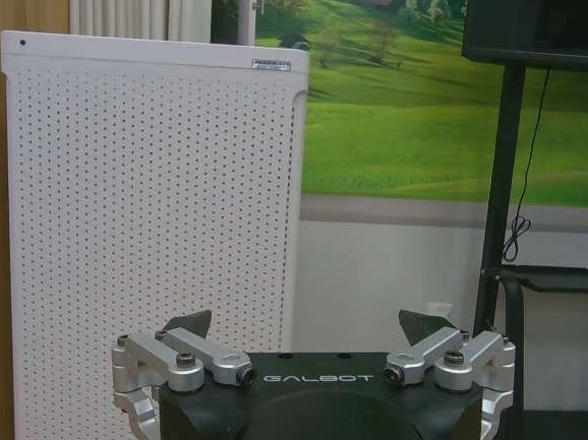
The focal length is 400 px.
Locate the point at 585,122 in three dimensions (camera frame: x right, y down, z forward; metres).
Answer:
(0.921, -0.309, 1.282)

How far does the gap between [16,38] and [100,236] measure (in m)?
0.379

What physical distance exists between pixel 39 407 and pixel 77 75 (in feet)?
2.149

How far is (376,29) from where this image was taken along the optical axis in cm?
122.6

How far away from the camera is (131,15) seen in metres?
1.046

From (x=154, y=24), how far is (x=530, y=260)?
135.0 cm

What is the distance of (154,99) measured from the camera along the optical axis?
0.723 m

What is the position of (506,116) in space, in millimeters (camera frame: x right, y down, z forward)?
(598, -293, 1140)

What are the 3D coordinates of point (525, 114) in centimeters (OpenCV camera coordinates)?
(72.5, -33.2, 126.8)

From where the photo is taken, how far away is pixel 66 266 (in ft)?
2.464

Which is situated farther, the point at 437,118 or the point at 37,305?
the point at 437,118

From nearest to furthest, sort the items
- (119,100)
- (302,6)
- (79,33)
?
(119,100) < (79,33) < (302,6)

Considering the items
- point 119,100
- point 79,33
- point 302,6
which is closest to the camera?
point 119,100

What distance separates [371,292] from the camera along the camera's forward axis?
1.323 meters

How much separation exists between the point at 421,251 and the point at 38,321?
1.072 meters

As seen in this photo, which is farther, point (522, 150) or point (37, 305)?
point (522, 150)

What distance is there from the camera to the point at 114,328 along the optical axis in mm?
768

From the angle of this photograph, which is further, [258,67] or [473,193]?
[473,193]

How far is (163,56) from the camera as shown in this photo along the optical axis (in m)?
0.715

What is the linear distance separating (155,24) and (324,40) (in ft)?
1.608

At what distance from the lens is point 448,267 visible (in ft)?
4.341

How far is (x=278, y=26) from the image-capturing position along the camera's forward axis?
47.80 inches

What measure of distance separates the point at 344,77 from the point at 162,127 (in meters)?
0.699
